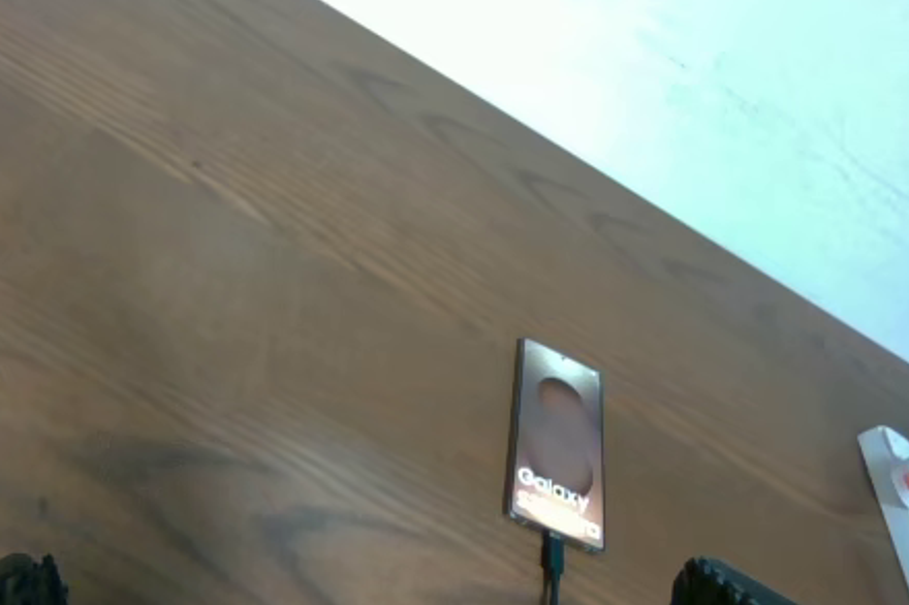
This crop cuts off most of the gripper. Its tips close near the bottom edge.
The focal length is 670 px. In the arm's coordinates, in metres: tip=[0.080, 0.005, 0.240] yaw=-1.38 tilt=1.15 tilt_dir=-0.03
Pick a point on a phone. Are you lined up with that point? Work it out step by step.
Phone: at (556, 436)
Spot straight below the gripper: below the picture
Error right in the picture ≈ 0.275 m
Error up in the picture ≈ 0.222 m
Picture right, in the arm's axes = (cos(yaw), sin(yaw)) = (cos(-1.38), sin(-1.38)) = (0.190, -0.982)
Picture up, in the arm's axes = (-sin(yaw), cos(yaw)) = (0.982, 0.190)
Move = error right × picture right + error up × picture up = 0.275 × (0.190, -0.982) + 0.222 × (0.982, 0.190) = (0.270, -0.228) m
New position = tip + move = (0.080, 0.005) + (0.270, -0.228) = (0.350, -0.223) m
Length of the move = √(0.270² + (-0.228)²) = 0.353 m
Lined up (within 0.02 m)? 0.353 ≥ 0.02, so no
